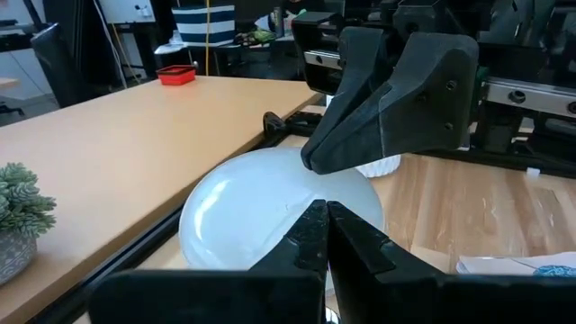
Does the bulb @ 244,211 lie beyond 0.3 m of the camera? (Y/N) N
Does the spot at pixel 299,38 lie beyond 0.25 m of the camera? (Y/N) N
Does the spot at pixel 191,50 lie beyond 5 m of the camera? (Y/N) N
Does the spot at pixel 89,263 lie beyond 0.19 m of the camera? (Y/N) Y
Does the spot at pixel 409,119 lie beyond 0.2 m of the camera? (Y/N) N
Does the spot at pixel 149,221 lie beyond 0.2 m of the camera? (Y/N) Y
